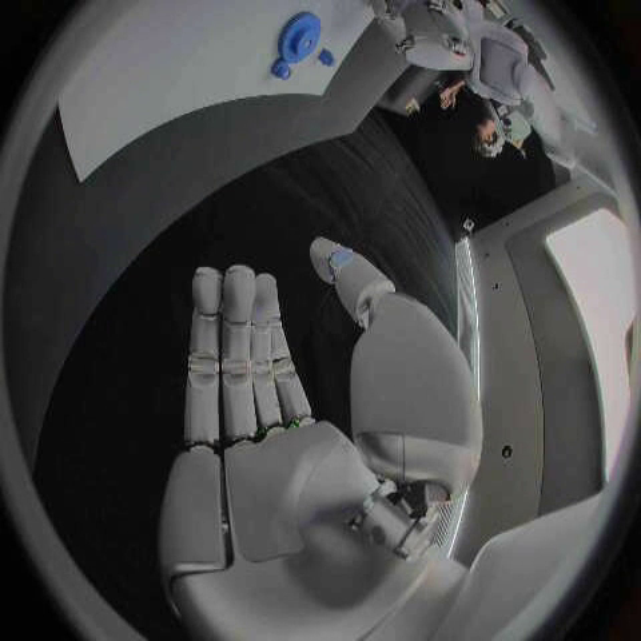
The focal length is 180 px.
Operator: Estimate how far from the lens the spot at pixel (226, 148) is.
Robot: 0.203m.
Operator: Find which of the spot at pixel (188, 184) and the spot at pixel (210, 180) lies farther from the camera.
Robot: The spot at pixel (210, 180).
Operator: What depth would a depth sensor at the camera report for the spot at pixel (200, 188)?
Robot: 0.223m.
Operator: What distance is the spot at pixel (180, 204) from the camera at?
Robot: 0.204m.
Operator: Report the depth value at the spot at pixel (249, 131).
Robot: 0.212m.
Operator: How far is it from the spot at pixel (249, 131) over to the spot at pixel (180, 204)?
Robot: 0.138m.
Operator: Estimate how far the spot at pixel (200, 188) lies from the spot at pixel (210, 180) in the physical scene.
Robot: 0.019m.
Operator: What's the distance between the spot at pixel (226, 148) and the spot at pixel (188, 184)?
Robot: 0.070m.
